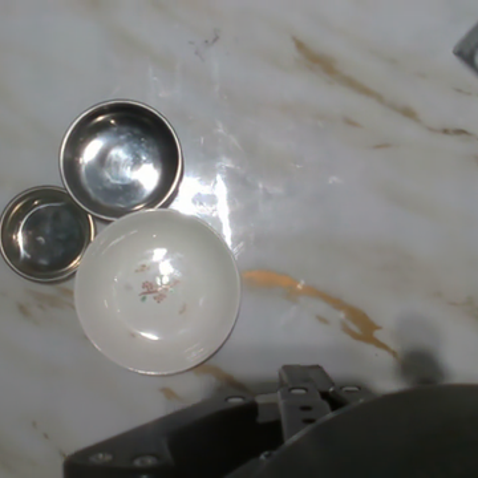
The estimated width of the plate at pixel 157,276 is 10.4 cm.
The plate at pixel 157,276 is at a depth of 38.2 cm.
